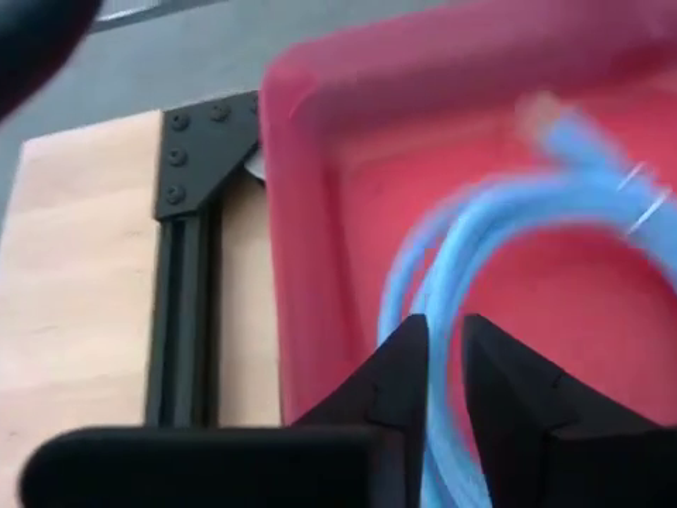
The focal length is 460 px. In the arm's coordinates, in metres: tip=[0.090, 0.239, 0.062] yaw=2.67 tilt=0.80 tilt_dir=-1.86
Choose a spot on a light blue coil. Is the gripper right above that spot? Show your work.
Light blue coil: at (439, 432)
Where the gripper would land: (467, 384)
Error right in the image ≈ -0.006 m
Error up in the image ≈ -0.019 m
Image right, in the arm's axes = (cos(yaw), sin(yaw)) = (cos(2.67), sin(2.67)) = (-0.891, 0.454)
Image up, in the arm's axes = (-sin(yaw), cos(yaw)) = (-0.454, -0.891)
Move = error right · image right + error up · image up = -0.006 · (-0.891, 0.454) + (-0.019) · (-0.454, -0.891) = (0.014, 0.014) m
Goal = tip + move = (0.090, 0.239) + (0.014, 0.014) = (0.104, 0.253) m
Length of the move = √(0.014² + 0.014²) = 0.01980 m
Lined up (within 0.02 m)? 0.01980 < 0.02, so yes
